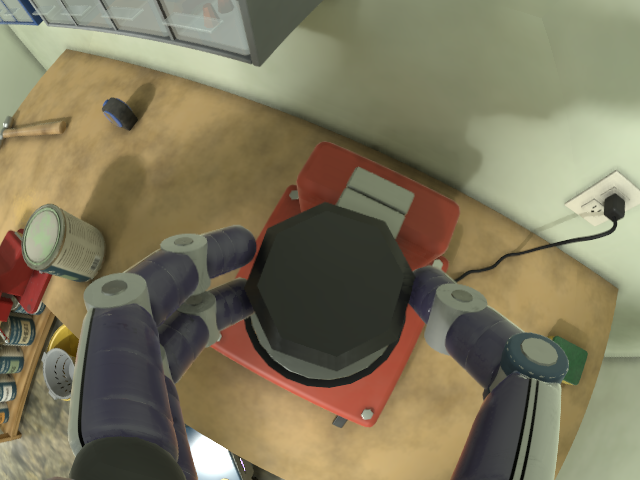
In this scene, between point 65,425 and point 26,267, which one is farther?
point 65,425

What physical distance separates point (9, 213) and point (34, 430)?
1.593 meters

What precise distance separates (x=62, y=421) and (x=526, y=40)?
218.0cm

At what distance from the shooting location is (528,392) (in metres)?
0.058

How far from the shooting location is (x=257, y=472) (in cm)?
116.5

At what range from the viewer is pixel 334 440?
0.429 metres

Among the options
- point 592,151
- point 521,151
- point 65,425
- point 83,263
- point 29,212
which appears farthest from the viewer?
point 65,425

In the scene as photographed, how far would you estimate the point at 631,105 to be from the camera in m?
0.209

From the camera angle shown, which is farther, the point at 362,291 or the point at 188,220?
the point at 188,220

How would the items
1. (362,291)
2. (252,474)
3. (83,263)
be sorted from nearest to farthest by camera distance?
(362,291) < (83,263) < (252,474)

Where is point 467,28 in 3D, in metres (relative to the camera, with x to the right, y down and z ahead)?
(0.150, -0.216, 0.263)

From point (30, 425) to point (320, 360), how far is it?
2233 mm

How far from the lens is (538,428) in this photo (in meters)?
0.048

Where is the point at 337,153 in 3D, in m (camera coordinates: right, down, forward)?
(0.017, -0.083, 0.308)

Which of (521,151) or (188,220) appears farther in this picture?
(188,220)

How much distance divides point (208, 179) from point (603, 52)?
585 millimetres

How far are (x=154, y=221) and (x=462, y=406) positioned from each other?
59.9 cm

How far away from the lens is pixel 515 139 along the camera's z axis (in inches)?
14.31

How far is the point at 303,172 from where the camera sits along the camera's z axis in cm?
30.5

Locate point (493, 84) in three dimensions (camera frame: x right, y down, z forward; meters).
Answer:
(0.198, -0.177, 0.310)

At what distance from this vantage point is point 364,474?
0.412 m

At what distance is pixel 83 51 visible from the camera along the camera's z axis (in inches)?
26.39

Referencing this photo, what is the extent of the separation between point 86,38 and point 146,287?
94.6 cm
